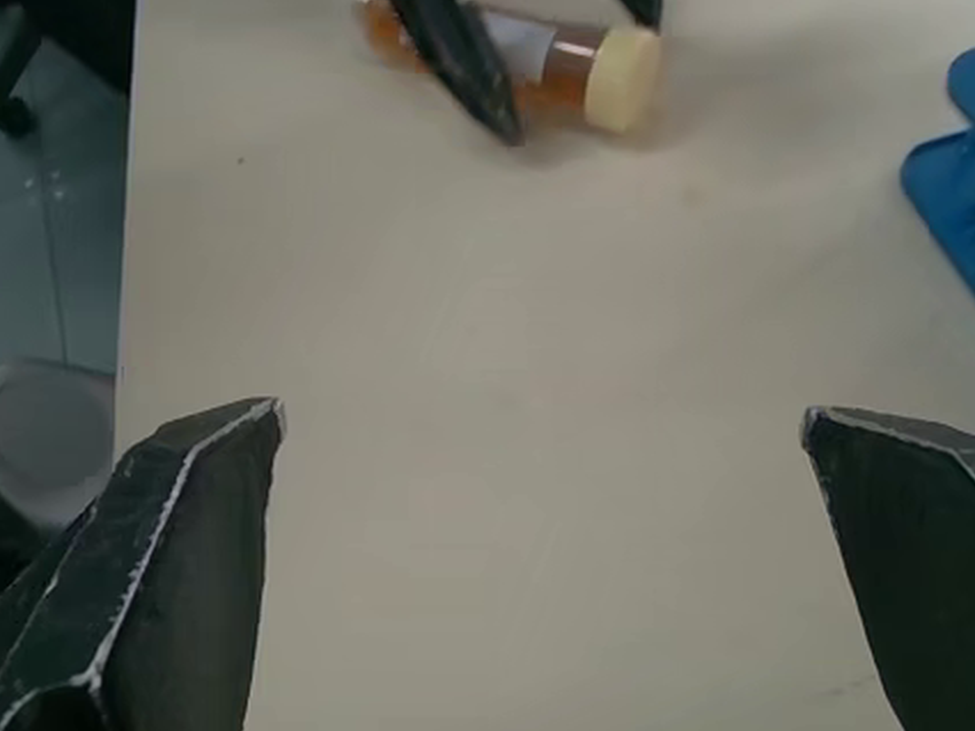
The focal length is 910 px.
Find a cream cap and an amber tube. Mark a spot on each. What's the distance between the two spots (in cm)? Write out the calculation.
Cream cap: at (629, 56), depth ≈ 28.9 cm
Amber tube: at (583, 72), depth ≈ 29.3 cm
Offset in the image plane ≈ 1.5 cm
Depth offset = 29.3 - 28.9 = 0.4 cm
Total distance = sqrt(offset in the image plane^2 + depth offset^2) = sqrt(1.5^2 + 0.4^2) = 1.6 cm
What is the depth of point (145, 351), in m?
0.284
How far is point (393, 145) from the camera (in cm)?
30.7
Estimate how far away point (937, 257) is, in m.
0.271
